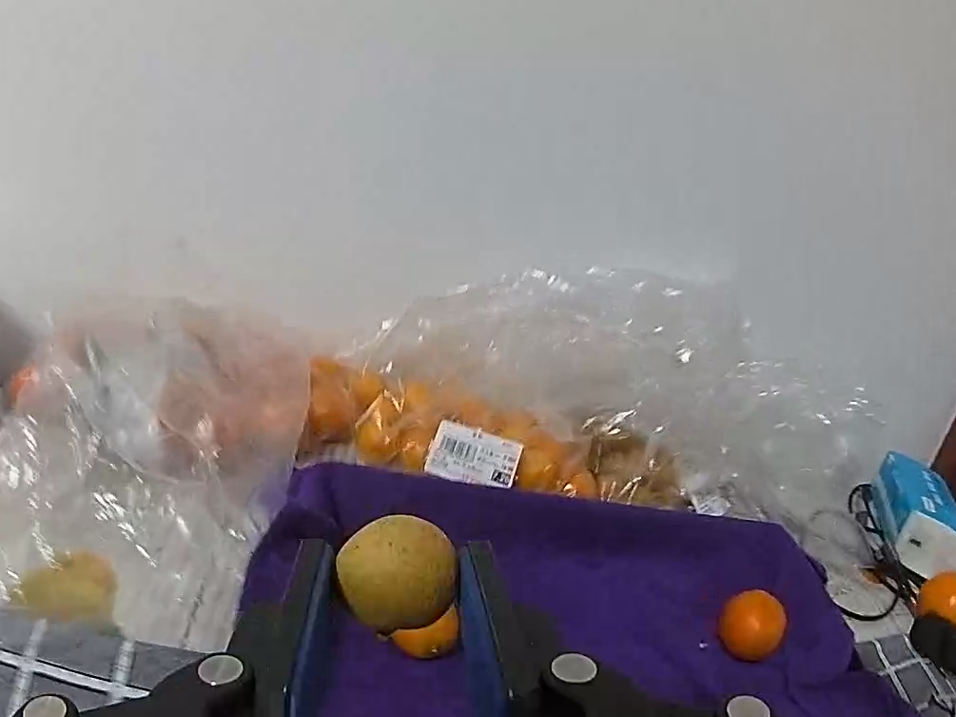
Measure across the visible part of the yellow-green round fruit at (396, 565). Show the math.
Real span ≈ 2.3 cm
Endpoints: (388, 515), (407, 628)
Span in pixels = √((407 - 388)² + (628 - 515)²) = 115 px
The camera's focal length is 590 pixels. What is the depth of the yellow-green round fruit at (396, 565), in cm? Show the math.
Distance from the camera = focal length × real span / span in pixels = 590 × 2.3 / 115 = 11.8 cm
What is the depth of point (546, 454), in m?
0.381
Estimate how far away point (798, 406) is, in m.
0.387
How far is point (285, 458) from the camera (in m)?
0.314
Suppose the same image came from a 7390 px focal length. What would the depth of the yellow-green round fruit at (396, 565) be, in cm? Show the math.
Distance from the camera = focal length × real span / span in pixels = 7390 × 2.3 / 115 = 147.8 cm
